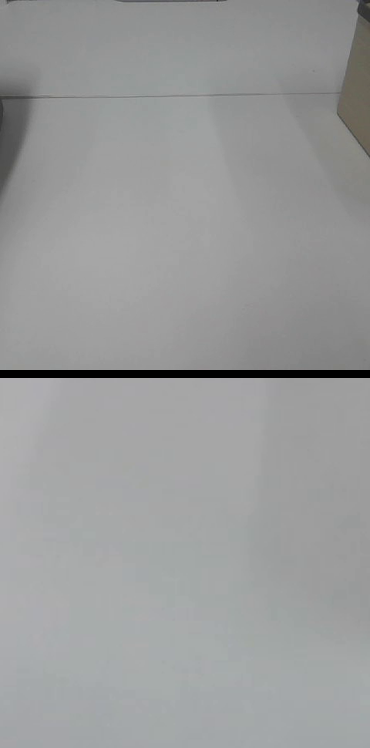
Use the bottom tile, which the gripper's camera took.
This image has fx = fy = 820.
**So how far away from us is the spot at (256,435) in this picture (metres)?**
about 0.56 metres

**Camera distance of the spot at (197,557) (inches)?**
about 19 inches

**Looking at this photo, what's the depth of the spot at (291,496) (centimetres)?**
about 52 centimetres

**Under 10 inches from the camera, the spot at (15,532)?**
no

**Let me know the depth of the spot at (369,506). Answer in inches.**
about 20 inches

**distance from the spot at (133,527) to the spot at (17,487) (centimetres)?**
about 8 centimetres

